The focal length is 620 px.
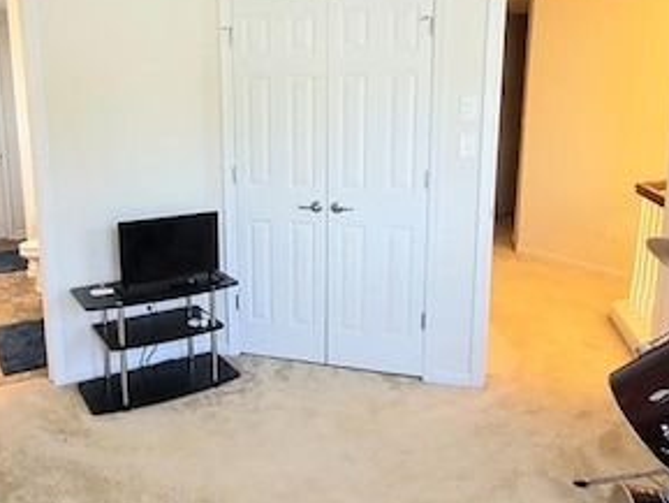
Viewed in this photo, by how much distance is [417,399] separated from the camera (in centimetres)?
319

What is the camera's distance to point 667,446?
1.93 meters

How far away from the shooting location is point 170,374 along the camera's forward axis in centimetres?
331

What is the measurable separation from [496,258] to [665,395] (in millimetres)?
3791

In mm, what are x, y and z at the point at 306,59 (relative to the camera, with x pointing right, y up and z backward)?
(-155, 991, -3093)

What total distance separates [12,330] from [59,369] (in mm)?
882

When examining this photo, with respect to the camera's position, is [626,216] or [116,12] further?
[626,216]

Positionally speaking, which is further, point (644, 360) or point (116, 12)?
point (116, 12)

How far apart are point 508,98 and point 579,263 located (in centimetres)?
199

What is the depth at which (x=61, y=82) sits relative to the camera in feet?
9.32

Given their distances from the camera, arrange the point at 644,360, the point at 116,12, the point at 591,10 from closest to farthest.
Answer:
the point at 644,360 < the point at 116,12 < the point at 591,10

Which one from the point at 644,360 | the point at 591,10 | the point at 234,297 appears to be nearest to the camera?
the point at 644,360

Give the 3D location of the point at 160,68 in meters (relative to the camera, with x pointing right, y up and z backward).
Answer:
(-0.92, 0.97, -3.12)

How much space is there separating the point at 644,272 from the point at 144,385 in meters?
3.01

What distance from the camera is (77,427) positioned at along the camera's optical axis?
9.19 feet

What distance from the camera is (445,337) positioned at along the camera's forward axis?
3.31 meters

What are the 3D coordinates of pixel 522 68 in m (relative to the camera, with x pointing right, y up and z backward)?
(1.82, 1.84, -6.23)

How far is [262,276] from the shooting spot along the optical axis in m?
3.48

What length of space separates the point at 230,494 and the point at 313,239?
1.37m

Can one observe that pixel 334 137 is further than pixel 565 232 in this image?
No

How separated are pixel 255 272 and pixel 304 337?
45cm

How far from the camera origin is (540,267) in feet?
17.7

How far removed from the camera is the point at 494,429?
293 cm
